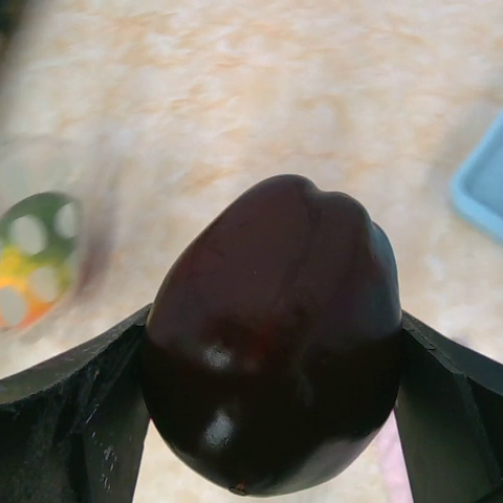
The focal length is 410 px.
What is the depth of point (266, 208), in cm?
11.1
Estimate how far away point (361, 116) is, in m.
0.390
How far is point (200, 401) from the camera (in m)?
0.090
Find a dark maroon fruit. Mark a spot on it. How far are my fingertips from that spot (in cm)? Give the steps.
Where the fingertips would meet: pixel (277, 310), depth ≈ 14.9 cm
Dark maroon fruit: pixel (270, 351), depth ≈ 8.9 cm
Ahead = object depth − fingertip depth = 8.9 − 14.9 = -6.0 cm
Right of the fingertips ≈ 0.0 cm
Down from the fingertips ≈ 0.1 cm
Distance = √(ahead² + right² + down²) = √((-6.0)² + 0.0² + 0.1²) = 6.0 cm
